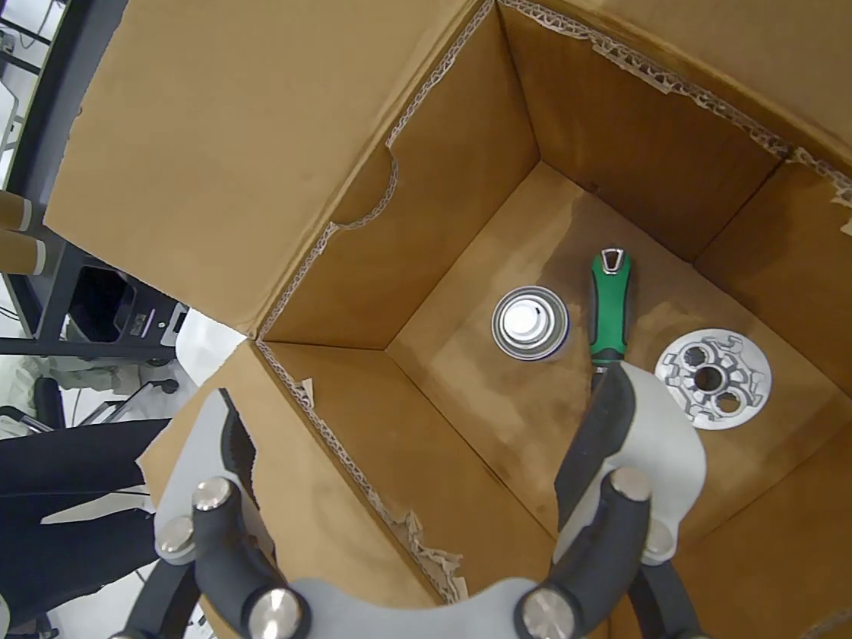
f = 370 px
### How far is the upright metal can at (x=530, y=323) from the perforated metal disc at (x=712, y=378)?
About 11.3 cm apart.

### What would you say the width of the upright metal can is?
Around 4.4 cm, I'd say.

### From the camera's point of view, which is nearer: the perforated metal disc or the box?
The perforated metal disc is closest.

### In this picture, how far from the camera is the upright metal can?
It's 19.7 cm away.

